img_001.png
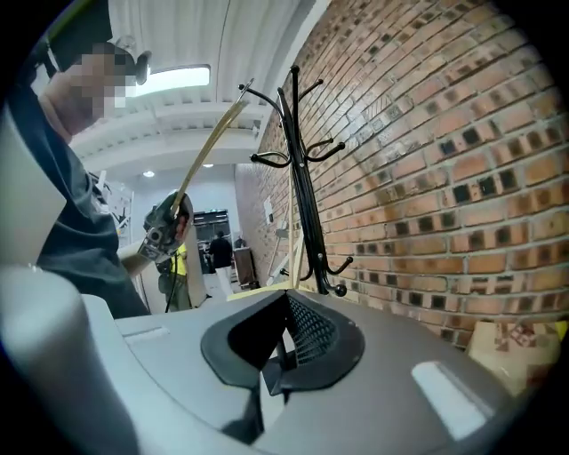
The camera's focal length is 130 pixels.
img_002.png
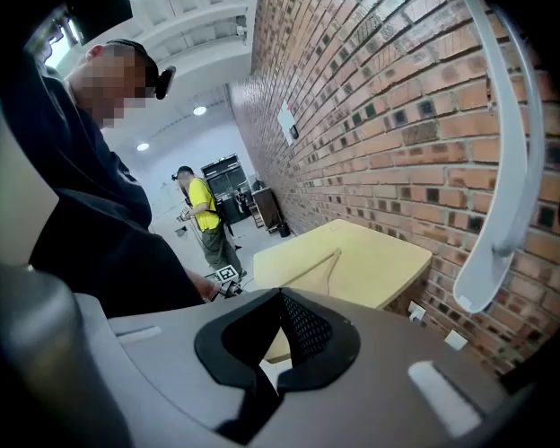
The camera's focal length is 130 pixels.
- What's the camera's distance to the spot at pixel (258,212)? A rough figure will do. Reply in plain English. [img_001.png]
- The camera is 2255 millimeters from the spot at pixel (258,212).
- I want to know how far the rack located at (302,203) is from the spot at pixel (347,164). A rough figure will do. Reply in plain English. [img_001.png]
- Just about 348 millimeters.
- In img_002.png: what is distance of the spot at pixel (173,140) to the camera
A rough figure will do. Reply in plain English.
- Depth: 3745 millimeters.
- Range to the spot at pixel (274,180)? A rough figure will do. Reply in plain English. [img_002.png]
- Somewhere near 2542 millimeters.
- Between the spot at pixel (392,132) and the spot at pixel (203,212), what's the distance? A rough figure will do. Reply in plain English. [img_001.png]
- Approximately 6047 millimeters.
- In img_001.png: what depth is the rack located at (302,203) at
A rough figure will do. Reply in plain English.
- About 354 millimeters.
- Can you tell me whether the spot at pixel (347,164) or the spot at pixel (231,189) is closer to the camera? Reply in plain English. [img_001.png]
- The spot at pixel (347,164), I think.
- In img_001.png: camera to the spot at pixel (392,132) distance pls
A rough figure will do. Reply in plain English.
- Around 320 millimeters.
